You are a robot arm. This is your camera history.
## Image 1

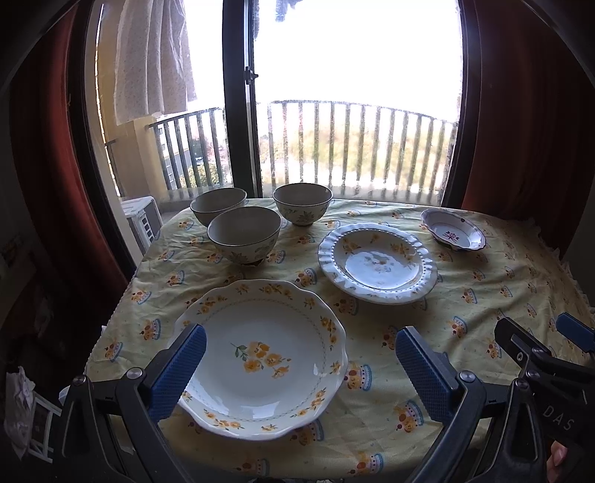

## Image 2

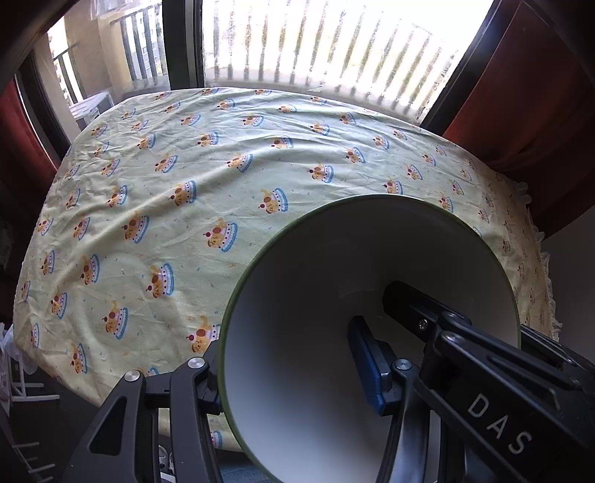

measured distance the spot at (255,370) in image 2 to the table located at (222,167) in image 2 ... 27.4 centimeters
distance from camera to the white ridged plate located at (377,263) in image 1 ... 38.8 centimeters
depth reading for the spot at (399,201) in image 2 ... 8.6 centimeters
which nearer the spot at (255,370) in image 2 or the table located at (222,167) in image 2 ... The spot at (255,370) in image 2
